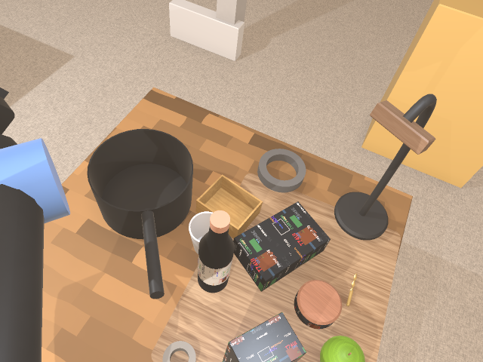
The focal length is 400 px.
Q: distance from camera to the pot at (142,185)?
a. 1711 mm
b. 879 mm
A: b
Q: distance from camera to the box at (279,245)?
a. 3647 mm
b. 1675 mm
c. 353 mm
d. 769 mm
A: d
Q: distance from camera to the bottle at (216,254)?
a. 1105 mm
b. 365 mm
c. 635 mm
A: c
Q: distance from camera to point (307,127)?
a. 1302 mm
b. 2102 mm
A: b
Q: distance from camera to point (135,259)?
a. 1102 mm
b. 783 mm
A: b
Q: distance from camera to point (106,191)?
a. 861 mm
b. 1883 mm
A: a
